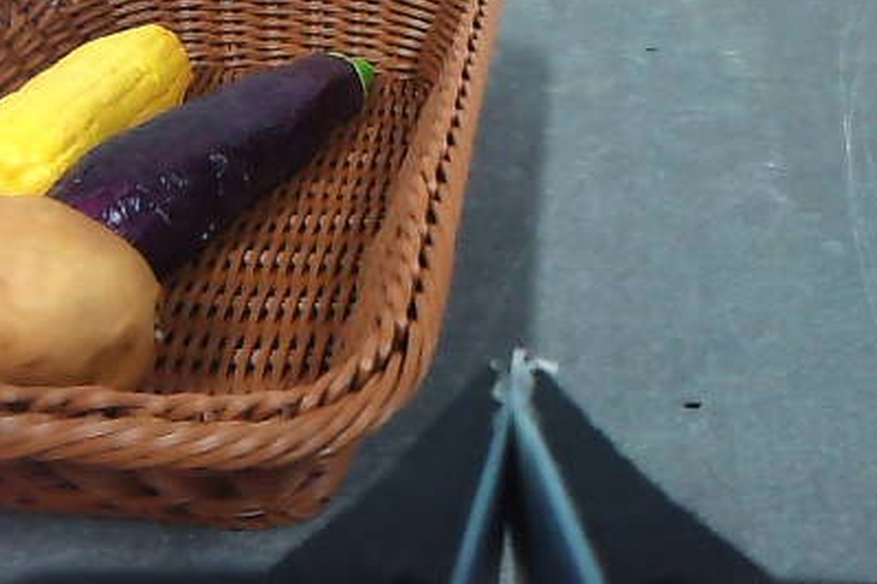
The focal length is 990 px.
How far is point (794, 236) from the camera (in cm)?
36.3
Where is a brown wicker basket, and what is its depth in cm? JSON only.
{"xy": [302, 323], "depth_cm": 30.1}
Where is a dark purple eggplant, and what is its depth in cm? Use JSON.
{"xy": [165, 185], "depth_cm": 29.4}
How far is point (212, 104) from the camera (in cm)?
33.5
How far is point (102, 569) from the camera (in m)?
0.243
